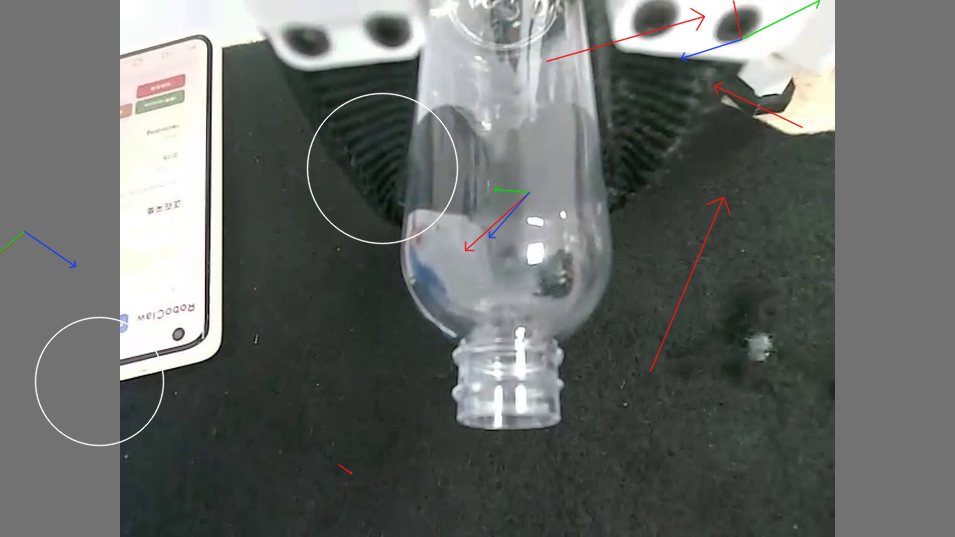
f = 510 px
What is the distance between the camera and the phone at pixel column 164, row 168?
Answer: about 8.6 inches
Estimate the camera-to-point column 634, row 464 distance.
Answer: about 6.3 inches
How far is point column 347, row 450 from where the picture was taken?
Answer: about 6.8 inches
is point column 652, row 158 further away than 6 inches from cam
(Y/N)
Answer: N
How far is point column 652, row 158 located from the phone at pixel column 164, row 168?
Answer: about 8.1 inches
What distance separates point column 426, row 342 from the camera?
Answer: about 7.2 inches
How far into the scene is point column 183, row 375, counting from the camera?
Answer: about 7.4 inches
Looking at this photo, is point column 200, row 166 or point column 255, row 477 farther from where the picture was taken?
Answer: point column 200, row 166
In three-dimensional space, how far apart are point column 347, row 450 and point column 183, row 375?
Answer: about 2.8 inches
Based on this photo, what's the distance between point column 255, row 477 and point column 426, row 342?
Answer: about 2.9 inches
